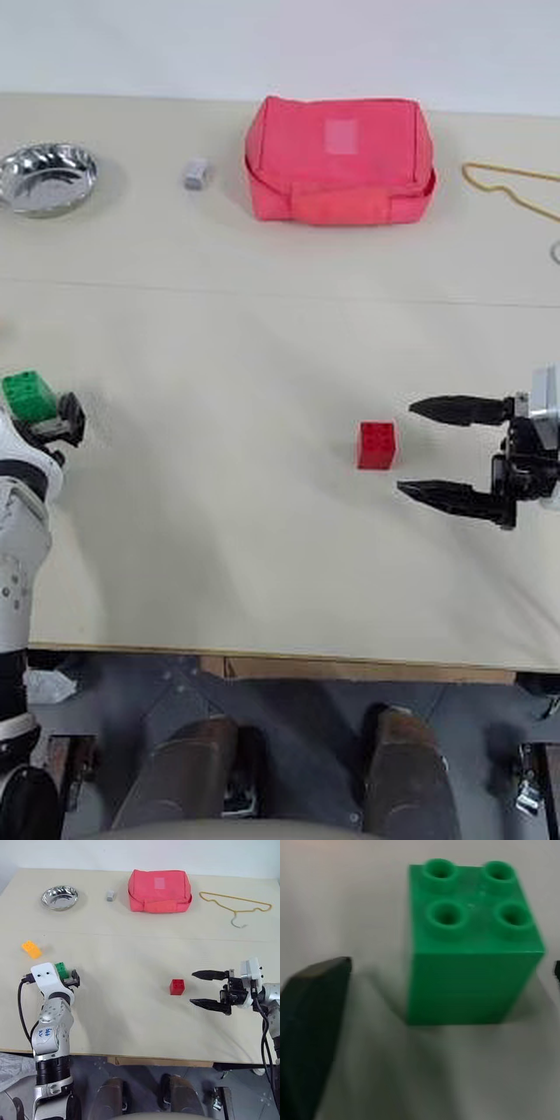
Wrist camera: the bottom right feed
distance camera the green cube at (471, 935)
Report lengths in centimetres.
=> 7.9 centimetres
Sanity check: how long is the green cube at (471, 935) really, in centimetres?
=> 4.8 centimetres
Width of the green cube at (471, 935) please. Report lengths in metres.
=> 0.032 metres
